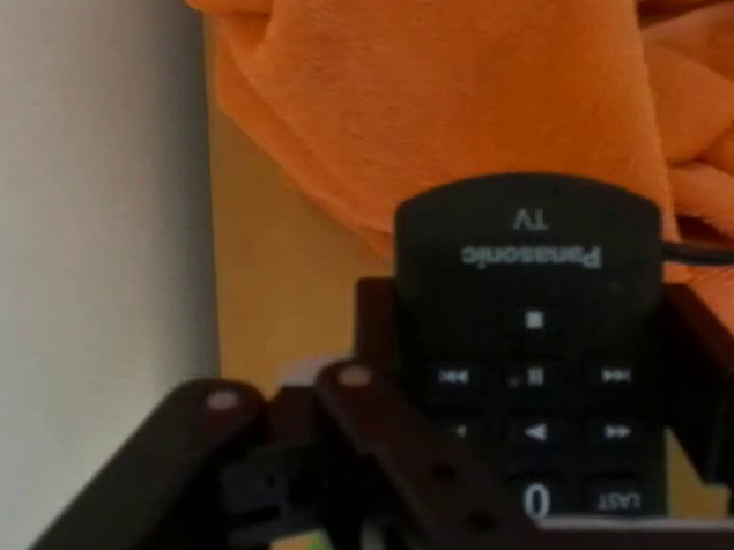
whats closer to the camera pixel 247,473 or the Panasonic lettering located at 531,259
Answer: pixel 247,473
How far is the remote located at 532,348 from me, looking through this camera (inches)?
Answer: 5.8 in
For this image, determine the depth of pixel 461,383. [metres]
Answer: 0.147 m
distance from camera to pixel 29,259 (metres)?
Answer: 0.323 m
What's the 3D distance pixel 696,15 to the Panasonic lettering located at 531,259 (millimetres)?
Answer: 165 mm
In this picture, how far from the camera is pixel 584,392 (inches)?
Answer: 5.8 in
